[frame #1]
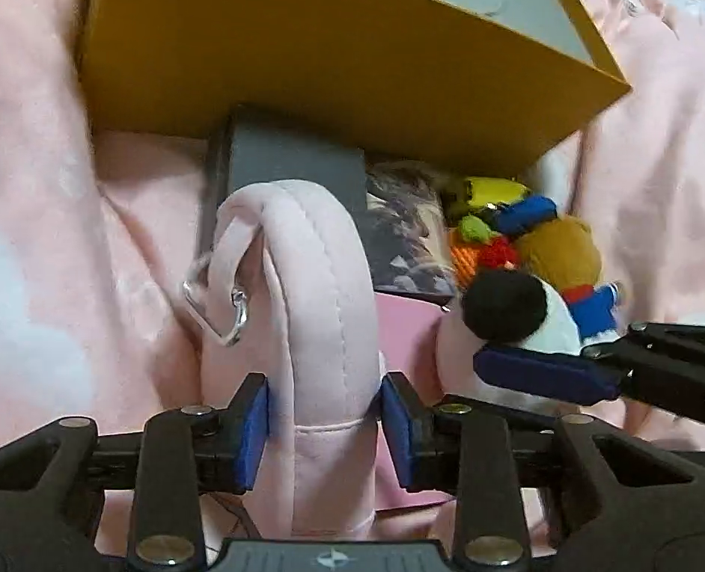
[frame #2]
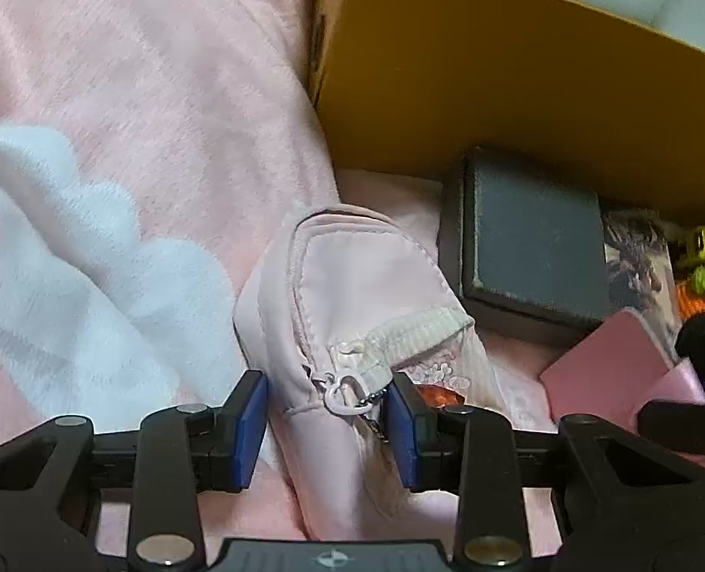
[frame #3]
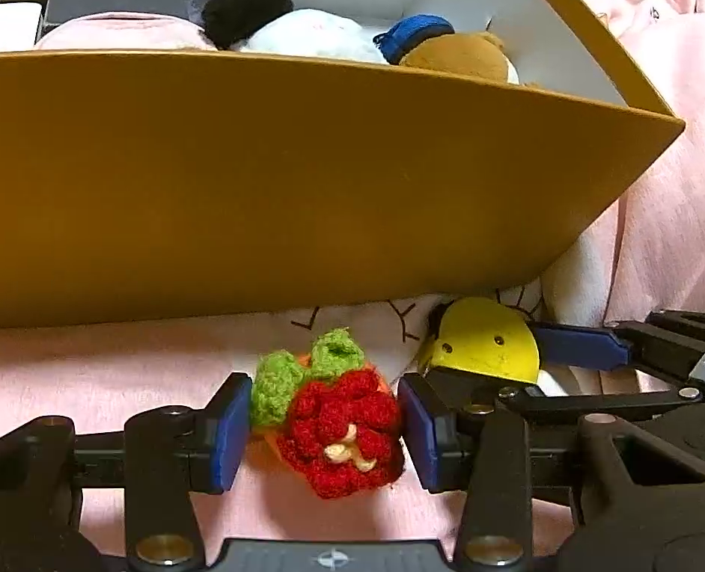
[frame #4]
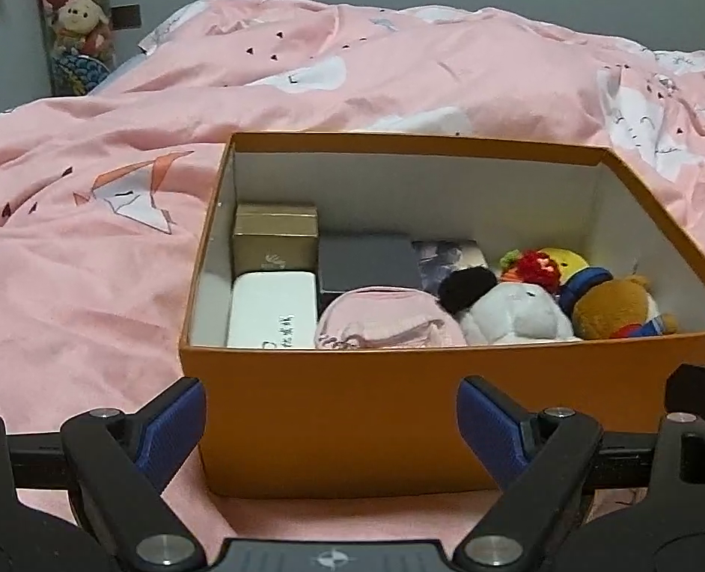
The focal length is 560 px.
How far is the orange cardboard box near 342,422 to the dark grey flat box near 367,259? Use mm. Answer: around 185 mm
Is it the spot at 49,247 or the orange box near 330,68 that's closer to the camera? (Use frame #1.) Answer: the spot at 49,247
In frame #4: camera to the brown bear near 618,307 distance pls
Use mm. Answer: around 344 mm
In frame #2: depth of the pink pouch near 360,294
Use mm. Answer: around 173 mm
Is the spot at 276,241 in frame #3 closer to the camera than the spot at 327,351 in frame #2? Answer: no
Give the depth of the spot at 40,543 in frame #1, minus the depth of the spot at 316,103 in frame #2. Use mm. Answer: -175 mm
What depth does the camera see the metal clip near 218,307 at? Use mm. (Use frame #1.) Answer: around 164 mm
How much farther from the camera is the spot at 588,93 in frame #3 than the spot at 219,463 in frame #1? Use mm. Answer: 130 mm
